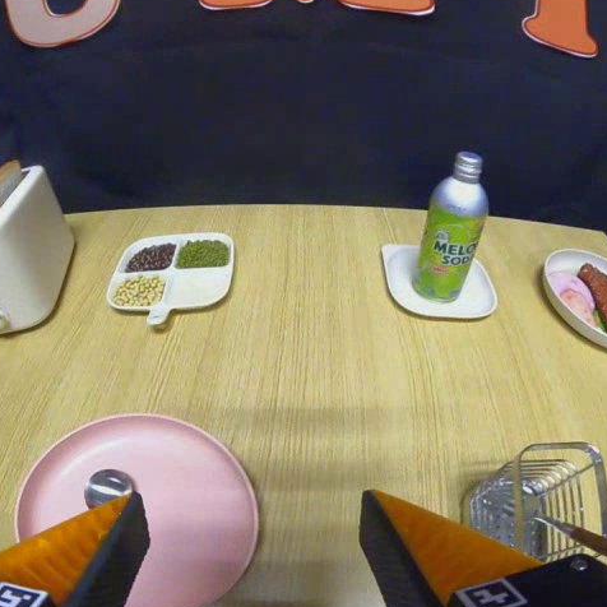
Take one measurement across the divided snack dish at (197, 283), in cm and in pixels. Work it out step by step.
True size ~ 16.4 cm
Edge pixels: (107, 284), (233, 273)
Size in pixels = sqrt((233 - 107)**2 + (284 - 273)**2) = 126 px
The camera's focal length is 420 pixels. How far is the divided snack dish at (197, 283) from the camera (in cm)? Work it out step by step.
Depth = focal length * true size / size in pixels = 420 * 16.4 / 126 = 54.7 cm
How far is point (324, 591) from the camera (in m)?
0.249
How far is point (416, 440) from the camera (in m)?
0.336
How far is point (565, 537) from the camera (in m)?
0.224
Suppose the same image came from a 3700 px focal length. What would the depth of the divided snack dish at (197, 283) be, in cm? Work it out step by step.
Depth = focal length * true size / size in pixels = 3700 * 16.4 / 126 = 481.6 cm
